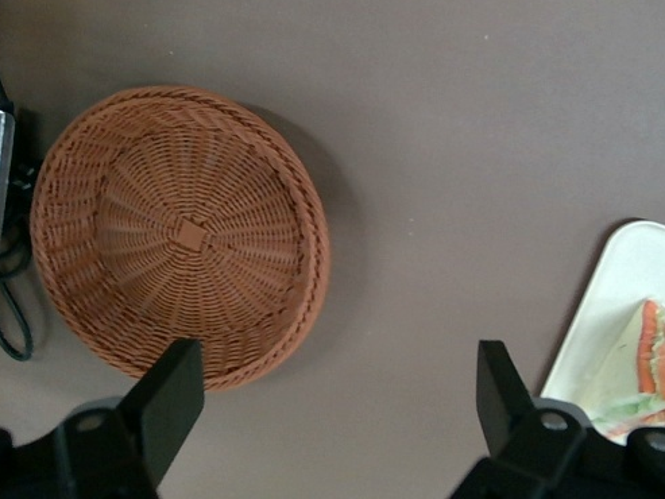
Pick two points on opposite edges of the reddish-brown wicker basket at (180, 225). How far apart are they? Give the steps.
Real size: about 28.7 cm
Opposite edges: (32, 209), (329, 261)
Size in the image = sqrt((329 - 32)^2 + (261 - 209)^2) = 302 px
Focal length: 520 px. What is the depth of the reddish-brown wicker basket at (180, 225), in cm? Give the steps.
Distance from the camera = focal length * real size / size in the image = 520 * 28.7 / 302 = 49.4 cm
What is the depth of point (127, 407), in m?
0.114
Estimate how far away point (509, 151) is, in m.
0.488
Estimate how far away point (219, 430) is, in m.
0.574
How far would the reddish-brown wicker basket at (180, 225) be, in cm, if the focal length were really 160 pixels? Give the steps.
Distance from the camera = focal length * real size / size in the image = 160 * 28.7 / 302 = 15.2 cm
